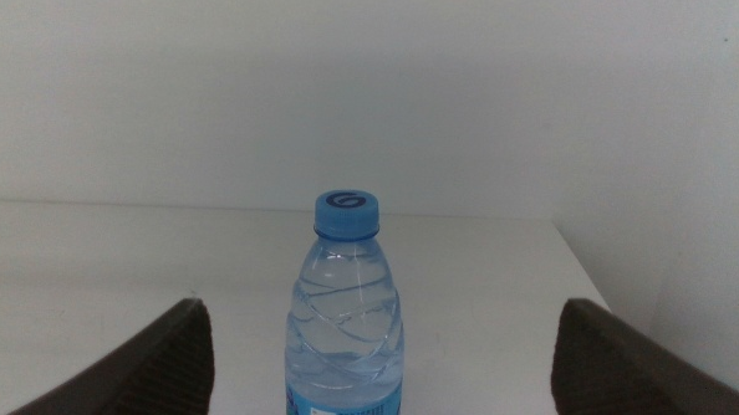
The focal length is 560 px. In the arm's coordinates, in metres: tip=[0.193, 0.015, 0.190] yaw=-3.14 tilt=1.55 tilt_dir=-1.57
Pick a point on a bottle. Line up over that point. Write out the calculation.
Bottle: pixel (345, 329)
Going straight down, the gripper lands: below the image
Gap right in the image ≈ -0.007 m
Gap up in the image ≈ 0.126 m
Image right, in the arm's axes = (cos(yaw), sin(yaw)) = (cos(-3.14), sin(-3.14)) = (-1.000, -0.002)
Image up, in the arm's axes = (-sin(yaw), cos(yaw)) = (0.002, -1.000)
Move = gap right × image right + gap up × image up = -0.007 × (-1.000, -0.002) + 0.126 × (0.002, -1.000) = (0.007, -0.126) m
New position = tip + move = (0.193, 0.015) + (0.007, -0.126) = (0.200, -0.111) m
Length of the move = √(0.007² + (-0.126)²) = 0.126 m
Lined up already (within 0.02 m)? 0.126 ≥ 0.02, so no
